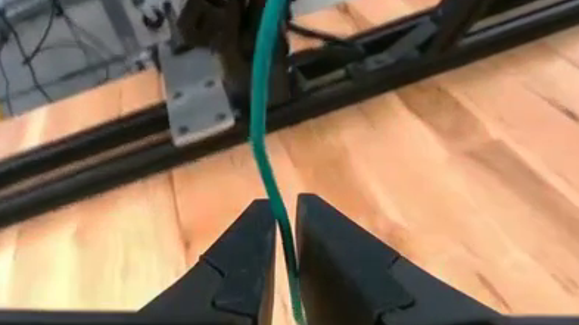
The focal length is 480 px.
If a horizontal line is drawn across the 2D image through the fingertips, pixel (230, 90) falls above it.
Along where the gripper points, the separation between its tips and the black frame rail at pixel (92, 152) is 289 mm.
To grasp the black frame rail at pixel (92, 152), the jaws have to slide left.
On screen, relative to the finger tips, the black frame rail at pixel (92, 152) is higher.
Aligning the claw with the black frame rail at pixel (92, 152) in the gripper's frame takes 145 mm left and 100 mm down.
